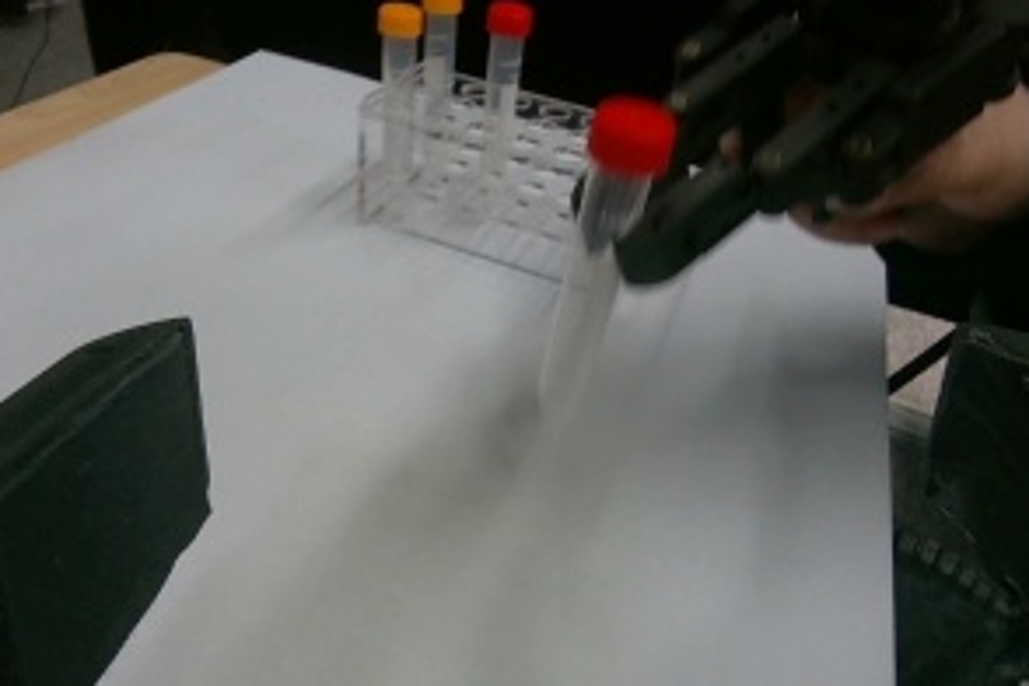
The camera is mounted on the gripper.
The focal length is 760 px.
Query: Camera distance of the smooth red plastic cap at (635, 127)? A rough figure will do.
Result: I'd estimate 0.19 m.
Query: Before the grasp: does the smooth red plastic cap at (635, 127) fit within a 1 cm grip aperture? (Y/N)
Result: N.
